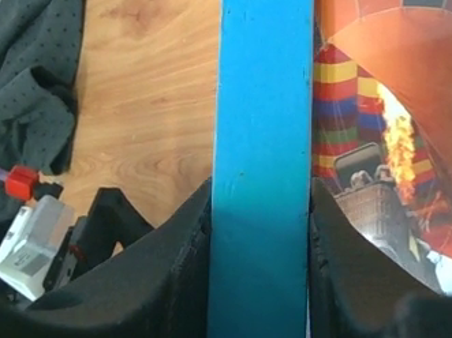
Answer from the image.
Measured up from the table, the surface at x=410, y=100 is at 0.00 m.
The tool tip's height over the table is 0.24 m.
